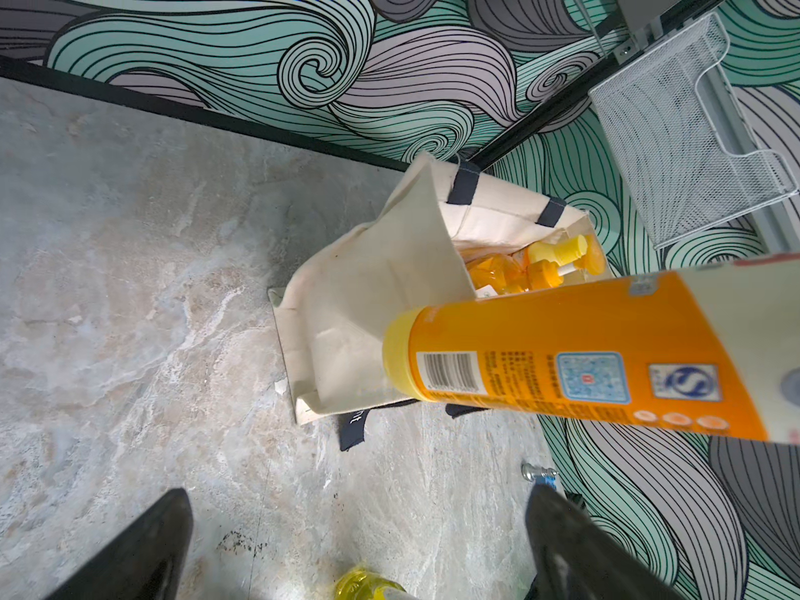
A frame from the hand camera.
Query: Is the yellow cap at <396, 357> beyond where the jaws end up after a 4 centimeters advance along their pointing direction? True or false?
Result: True.
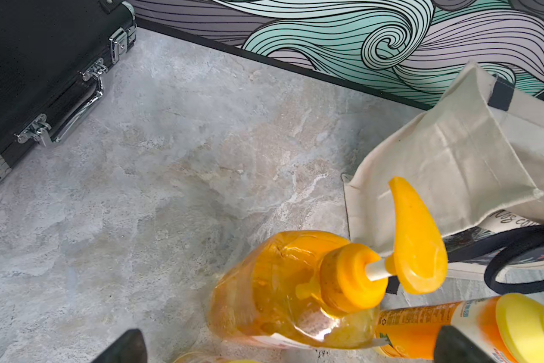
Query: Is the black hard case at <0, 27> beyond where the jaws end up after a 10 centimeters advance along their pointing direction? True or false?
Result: True.
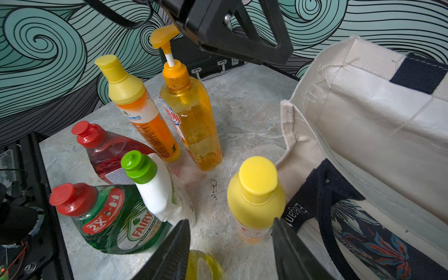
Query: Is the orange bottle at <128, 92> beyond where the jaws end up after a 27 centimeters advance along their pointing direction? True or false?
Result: False.
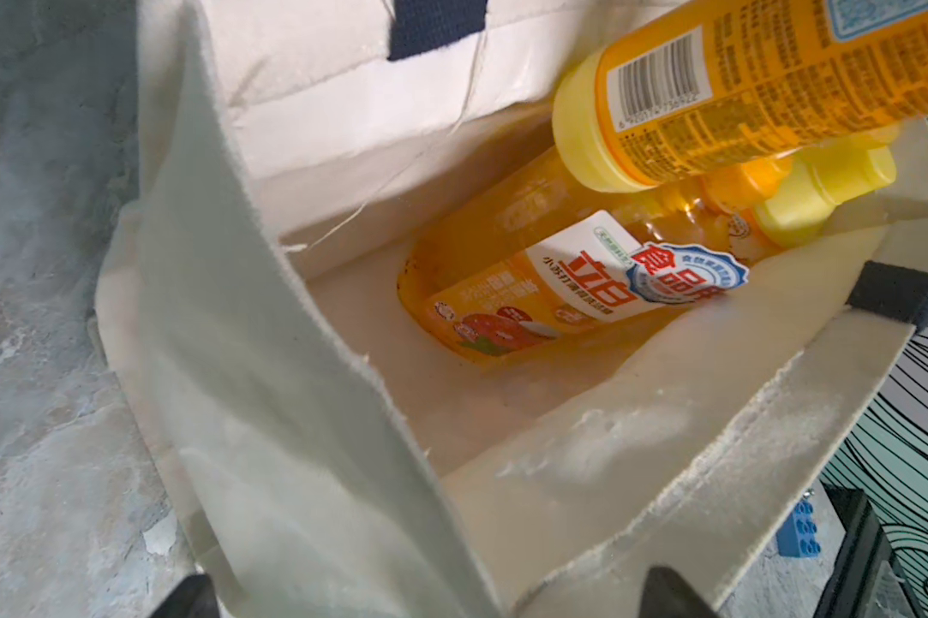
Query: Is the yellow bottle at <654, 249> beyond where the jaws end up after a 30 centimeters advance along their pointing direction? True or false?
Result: False.
